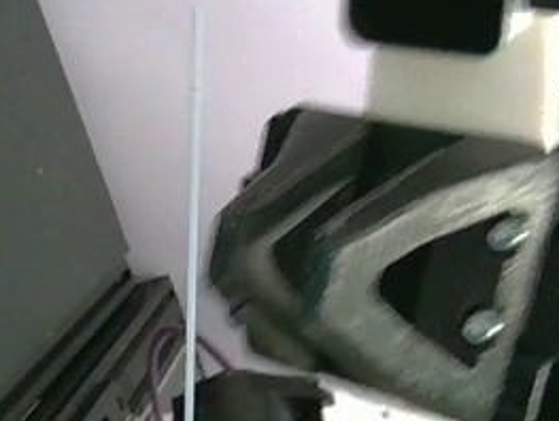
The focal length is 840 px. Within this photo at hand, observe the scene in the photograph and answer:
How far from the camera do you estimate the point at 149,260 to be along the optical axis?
2.513 ft

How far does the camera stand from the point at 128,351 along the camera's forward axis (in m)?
0.603

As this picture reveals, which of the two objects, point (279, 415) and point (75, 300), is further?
point (75, 300)

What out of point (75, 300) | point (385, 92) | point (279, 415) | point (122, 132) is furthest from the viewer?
point (122, 132)

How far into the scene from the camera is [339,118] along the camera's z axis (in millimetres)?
205

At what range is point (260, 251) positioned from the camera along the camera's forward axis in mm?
154

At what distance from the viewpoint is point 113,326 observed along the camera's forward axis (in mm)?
618

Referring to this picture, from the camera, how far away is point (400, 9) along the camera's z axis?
0.216 meters

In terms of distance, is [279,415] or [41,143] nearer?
[279,415]

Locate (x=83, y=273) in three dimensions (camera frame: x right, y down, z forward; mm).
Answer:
(-138, 44, 578)

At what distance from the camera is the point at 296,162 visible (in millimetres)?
177

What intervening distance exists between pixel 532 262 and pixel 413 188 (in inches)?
1.98

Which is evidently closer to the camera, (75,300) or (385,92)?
(385,92)

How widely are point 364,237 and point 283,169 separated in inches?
1.36

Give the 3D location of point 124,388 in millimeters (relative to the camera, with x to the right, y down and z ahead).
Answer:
(-109, 125, 571)

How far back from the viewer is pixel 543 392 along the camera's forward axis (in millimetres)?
205

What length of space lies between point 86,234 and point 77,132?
0.092 metres

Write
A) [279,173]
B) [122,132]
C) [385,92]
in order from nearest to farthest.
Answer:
1. [279,173]
2. [385,92]
3. [122,132]

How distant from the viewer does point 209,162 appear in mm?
741

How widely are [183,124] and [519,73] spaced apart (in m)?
0.540

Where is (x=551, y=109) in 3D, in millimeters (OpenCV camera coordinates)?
(67, -25, 221)

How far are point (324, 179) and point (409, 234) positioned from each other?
2.9 cm

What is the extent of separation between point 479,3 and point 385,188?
72 mm
